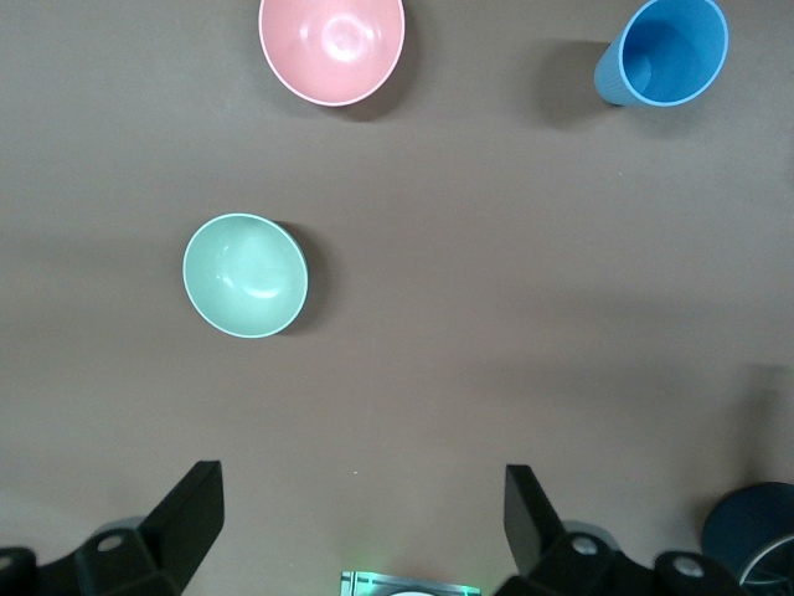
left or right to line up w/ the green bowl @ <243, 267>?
left
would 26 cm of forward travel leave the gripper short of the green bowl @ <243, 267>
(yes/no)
yes
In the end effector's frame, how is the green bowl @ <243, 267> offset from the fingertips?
16.6 cm left, 5.1 cm up, 40.1 cm forward
